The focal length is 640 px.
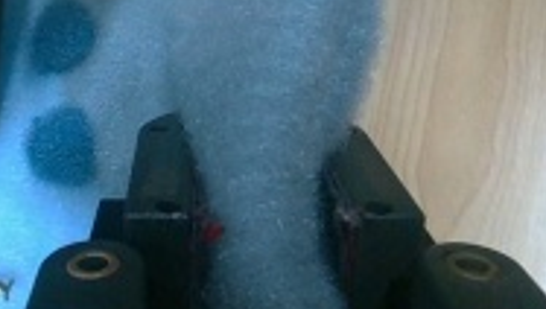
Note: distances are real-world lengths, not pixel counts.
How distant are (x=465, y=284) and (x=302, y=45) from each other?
1.41 inches

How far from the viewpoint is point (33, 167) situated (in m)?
0.099

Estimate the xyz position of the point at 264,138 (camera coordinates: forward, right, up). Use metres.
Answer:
(0.081, -0.001, 0.002)

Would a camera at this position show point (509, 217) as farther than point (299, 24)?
Yes

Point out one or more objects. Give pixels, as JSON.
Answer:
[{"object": "glove", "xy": [270, 27]}]

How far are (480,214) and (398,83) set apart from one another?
0.173ft

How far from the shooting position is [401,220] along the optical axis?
71mm

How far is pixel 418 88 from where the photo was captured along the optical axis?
230 millimetres

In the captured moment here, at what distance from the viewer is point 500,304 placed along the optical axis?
6.7 cm

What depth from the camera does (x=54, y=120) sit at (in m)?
0.098

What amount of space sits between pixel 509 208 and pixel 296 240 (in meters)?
0.155

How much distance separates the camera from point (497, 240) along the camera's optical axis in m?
0.210

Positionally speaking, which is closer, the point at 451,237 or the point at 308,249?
the point at 308,249

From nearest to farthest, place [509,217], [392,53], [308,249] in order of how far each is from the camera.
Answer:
1. [308,249]
2. [509,217]
3. [392,53]

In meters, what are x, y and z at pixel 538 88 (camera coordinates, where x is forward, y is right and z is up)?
(0.222, 0.086, 0.022)

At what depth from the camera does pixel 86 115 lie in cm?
9.8

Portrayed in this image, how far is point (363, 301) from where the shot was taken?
74mm
